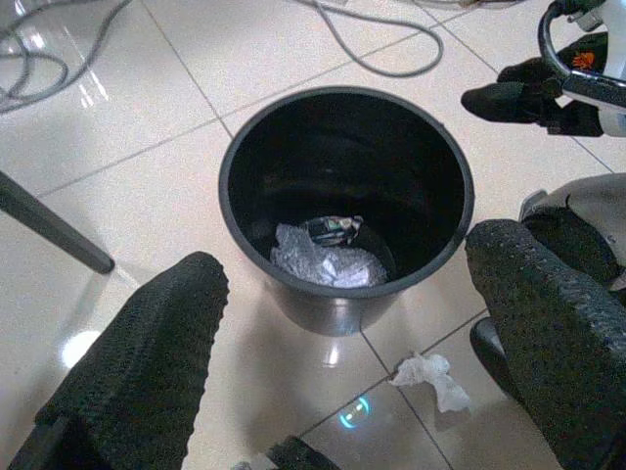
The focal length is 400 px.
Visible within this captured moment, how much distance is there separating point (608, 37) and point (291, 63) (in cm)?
70.8

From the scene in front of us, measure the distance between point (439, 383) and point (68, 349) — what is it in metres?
0.524

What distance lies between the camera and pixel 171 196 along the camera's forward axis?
689 millimetres

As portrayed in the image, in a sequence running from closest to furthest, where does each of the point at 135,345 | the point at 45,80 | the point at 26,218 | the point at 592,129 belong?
the point at 135,345 → the point at 592,129 → the point at 26,218 → the point at 45,80

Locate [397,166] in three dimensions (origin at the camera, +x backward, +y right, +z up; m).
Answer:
(-0.519, 0.106, 0.088)

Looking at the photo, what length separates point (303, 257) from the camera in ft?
1.885

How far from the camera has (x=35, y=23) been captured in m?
0.869

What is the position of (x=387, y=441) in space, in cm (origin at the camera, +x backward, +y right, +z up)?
(-52.9, 9.5, -27.3)

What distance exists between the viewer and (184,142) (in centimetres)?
74.4

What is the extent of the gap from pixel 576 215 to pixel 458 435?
36.0cm

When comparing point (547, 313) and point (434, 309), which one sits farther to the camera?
point (434, 309)

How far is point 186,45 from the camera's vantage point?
2.813ft

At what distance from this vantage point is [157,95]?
0.794m

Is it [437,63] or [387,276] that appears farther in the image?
[437,63]

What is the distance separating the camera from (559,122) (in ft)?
0.976

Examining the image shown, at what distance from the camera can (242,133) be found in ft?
1.349

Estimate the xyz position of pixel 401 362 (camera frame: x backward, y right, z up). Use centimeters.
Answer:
(-57.4, 12.3, -18.4)

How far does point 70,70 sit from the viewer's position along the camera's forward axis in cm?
81.3

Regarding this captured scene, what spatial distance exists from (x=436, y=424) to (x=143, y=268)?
486 mm

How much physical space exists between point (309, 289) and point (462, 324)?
352mm

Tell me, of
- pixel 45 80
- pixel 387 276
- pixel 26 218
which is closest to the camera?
pixel 26 218

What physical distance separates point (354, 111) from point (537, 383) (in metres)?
0.430

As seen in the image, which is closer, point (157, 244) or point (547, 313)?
point (547, 313)
